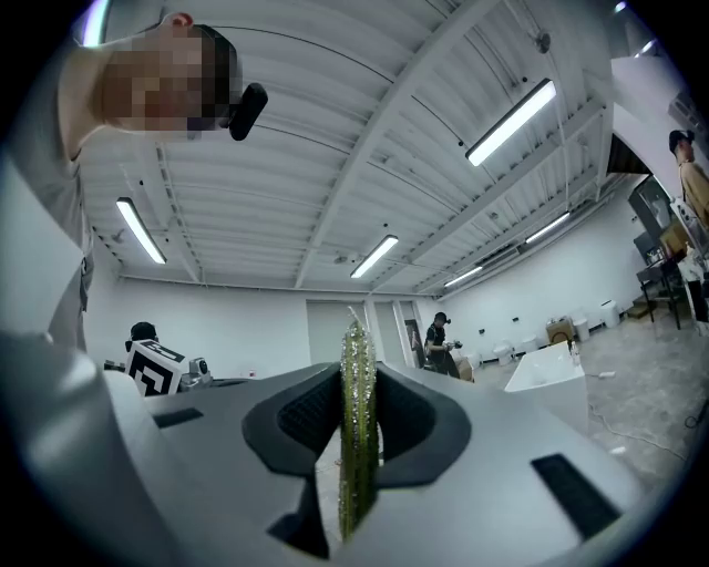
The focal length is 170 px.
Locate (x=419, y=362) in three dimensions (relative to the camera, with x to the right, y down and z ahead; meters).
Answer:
(1.793, 2.435, 4.582)

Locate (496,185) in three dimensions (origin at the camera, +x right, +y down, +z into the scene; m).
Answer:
(1.969, -1.380, 1.802)

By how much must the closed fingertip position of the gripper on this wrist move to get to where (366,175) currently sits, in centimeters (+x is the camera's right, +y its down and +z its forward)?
(7.9, -120.1, 152.8)

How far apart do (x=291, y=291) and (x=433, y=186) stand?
10.782 ft

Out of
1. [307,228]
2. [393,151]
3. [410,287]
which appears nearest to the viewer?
[393,151]

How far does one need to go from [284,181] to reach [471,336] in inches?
246.59

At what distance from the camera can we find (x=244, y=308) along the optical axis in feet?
9.464

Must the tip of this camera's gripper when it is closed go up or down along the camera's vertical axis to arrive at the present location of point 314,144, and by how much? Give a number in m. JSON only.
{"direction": "up", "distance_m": 1.309}

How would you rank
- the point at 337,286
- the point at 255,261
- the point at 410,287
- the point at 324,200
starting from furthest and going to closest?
the point at 410,287
the point at 337,286
the point at 255,261
the point at 324,200

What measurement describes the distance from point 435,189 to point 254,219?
2383mm

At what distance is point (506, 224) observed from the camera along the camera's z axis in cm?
271.8

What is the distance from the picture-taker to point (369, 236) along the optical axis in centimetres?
261.3

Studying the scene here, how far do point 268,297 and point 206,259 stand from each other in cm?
139.5

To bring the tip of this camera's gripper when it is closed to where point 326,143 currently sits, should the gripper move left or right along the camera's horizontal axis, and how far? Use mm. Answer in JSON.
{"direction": "left", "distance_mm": 297}

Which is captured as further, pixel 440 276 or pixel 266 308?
pixel 440 276

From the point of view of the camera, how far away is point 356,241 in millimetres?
2684

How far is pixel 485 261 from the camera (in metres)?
3.974

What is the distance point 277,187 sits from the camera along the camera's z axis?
1576 millimetres

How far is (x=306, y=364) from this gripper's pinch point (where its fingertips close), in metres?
3.451

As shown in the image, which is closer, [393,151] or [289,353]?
[393,151]

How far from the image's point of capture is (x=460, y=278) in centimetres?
430.1

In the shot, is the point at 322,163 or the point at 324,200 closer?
the point at 322,163

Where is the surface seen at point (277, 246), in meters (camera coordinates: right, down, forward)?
(-1.262, -0.543, 2.404)

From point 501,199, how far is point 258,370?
5.105 meters

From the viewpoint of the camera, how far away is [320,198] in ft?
6.012

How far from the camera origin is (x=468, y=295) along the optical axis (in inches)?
196.66

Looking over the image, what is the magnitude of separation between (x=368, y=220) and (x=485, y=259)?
381.8cm
